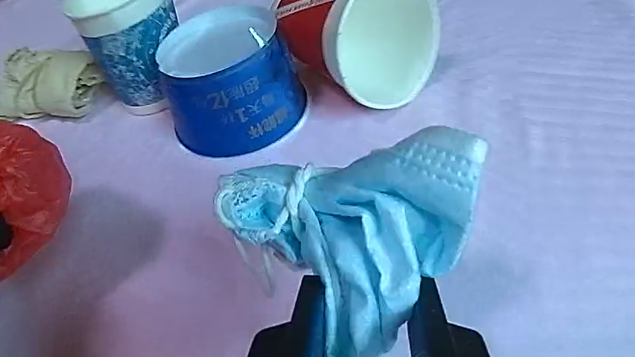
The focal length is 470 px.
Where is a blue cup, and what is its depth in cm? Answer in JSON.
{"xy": [234, 93], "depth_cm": 21.5}
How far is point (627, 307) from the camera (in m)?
0.160
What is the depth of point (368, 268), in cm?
10.5
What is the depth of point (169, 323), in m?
0.178
